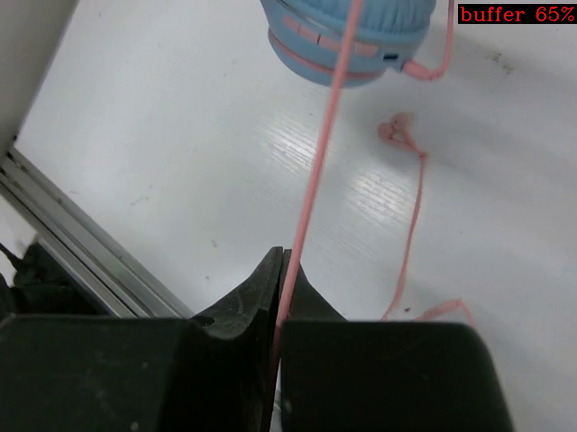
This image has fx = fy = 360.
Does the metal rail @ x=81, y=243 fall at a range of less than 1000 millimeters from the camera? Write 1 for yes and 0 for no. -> 1
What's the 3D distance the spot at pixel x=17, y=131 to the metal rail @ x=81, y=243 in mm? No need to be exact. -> 247 millimeters
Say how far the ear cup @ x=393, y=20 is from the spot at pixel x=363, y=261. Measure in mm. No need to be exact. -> 234 millimeters
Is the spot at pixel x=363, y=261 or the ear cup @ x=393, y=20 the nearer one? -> the ear cup @ x=393, y=20
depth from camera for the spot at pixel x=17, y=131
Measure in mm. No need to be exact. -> 572 millimeters
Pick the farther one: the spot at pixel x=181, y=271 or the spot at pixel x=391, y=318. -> the spot at pixel x=181, y=271
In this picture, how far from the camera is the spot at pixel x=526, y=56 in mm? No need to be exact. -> 307 millimeters
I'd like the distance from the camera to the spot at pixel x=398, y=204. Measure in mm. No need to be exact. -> 337 millimeters
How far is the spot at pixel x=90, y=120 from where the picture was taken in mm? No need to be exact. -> 487 millimeters
